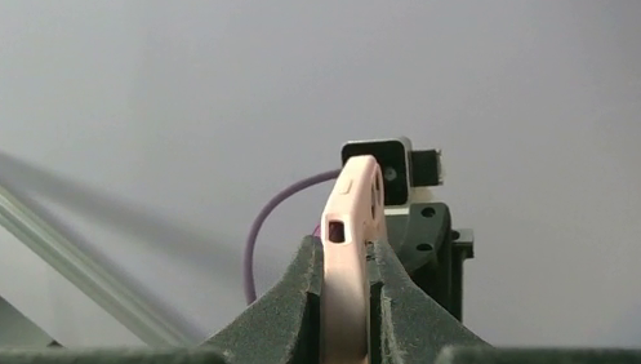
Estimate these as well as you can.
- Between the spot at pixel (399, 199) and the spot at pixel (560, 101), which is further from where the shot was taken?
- Farther: the spot at pixel (560, 101)
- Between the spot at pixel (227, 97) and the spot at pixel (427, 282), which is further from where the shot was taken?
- Farther: the spot at pixel (227, 97)
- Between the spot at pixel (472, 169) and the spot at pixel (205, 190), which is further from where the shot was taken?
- Farther: the spot at pixel (205, 190)
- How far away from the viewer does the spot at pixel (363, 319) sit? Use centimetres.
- Close to 11.8 centimeters.
